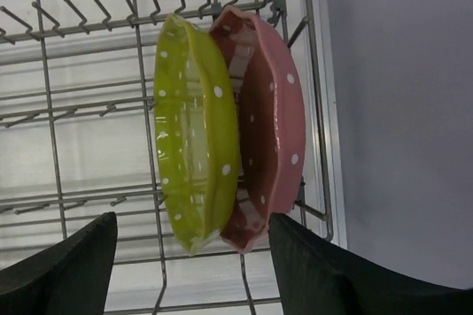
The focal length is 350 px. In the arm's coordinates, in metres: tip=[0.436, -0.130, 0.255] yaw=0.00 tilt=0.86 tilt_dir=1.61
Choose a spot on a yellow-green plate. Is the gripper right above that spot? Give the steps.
Yellow-green plate: pixel (193, 134)
Going straight down, the gripper lands at: (198, 206)
Gap right in the picture ≈ -0.006 m
Gap up in the picture ≈ 0.055 m
Picture right, in the arm's axes = (cos(yaw), sin(yaw)) = (cos(0.00), sin(0.00)) = (1.000, 0.000)
Picture up, in the arm's axes = (-sin(yaw), cos(yaw)) = (0.000, 1.000)
Move = gap right × picture right + gap up × picture up = -0.006 × (1.000, 0.000) + 0.055 × (0.000, 1.000) = (-0.006, 0.055) m
Target = tip + move = (0.436, -0.130) + (-0.006, 0.055) = (0.430, -0.075) m
Distance to move = √((-0.006)² + 0.055²) = 0.055 m
Lined up (within 0.02 m)? 0.055 ≥ 0.02, so no
